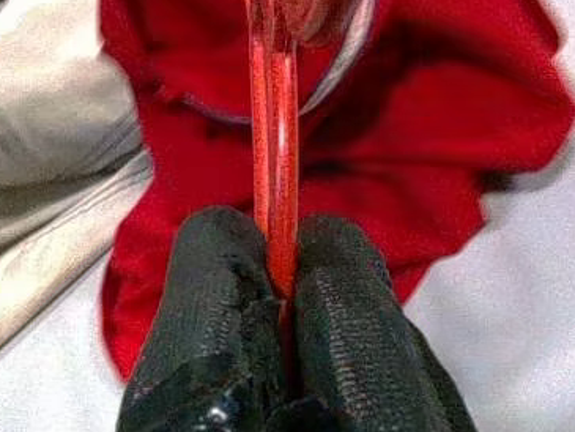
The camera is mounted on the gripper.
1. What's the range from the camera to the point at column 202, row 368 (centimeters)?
6.1 cm.
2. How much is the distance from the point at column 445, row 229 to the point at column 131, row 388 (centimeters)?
Around 24.0 cm.
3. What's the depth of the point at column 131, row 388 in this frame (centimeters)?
The point at column 131, row 388 sits about 6.4 cm away.
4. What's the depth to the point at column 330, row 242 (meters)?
The camera is 0.083 m from the point at column 330, row 242.
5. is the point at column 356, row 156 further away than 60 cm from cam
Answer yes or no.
No.
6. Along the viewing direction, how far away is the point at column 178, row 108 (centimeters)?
The depth is 30.7 cm.
